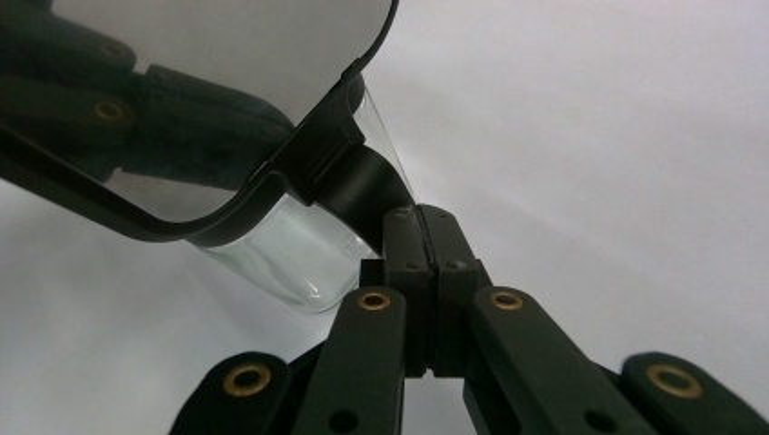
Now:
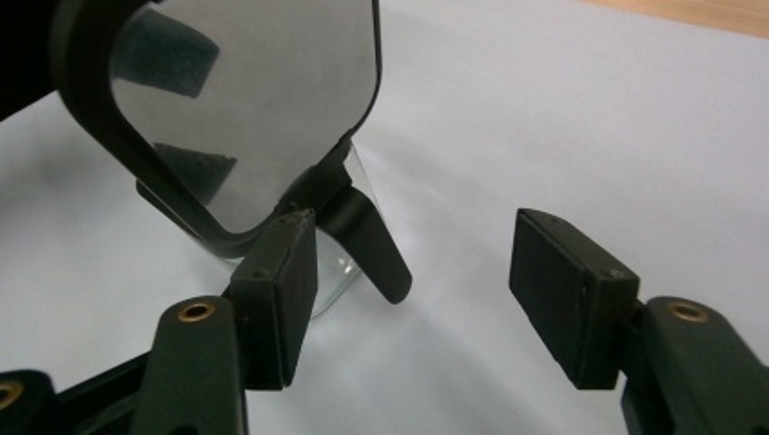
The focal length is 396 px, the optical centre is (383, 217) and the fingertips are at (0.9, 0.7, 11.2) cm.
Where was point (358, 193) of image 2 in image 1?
[374, 154]
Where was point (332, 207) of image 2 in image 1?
[337, 175]
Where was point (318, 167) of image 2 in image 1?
[311, 116]
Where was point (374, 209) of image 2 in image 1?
[397, 178]
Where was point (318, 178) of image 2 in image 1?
[312, 133]
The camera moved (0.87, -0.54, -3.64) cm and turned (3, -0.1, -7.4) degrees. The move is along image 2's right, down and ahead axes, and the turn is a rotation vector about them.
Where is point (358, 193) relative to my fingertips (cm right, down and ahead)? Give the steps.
In image 1: (374, 154)
Lens distortion: small
Corrected for the turn = (374, 154) rotated by (-3, 0.1, 7.4) degrees = (382, 174)
Disparity in x = 382 - 358 = 24 px
Pixels from centre = 382 - 383 = -1 px
Depth = (focal length * move right - pixels from centre * move ahead) / disparity = (396 * 0.87 - (-1) * (-3.64)) / 24 = (344.52 - 3.64) / 24 = 340.88 / 24 = 14.2 cm
Right of the camera = (x - centre x) * depth / focal length = (358 - 383) * 14.2 / 396 = -0.9 cm
Down from the camera = (y - centre y) * depth / focal length = (193 - 217) * 14.2 / 396 = -0.9 cm
From the fingertips = (right, down, depth) - fingertips = (-0.9, -0.9, 14.2) - (0.9, 0.7, 11.2) = (-1.8, -1.6, 3.0) cm
Would the fingertips close on that exact spot? no
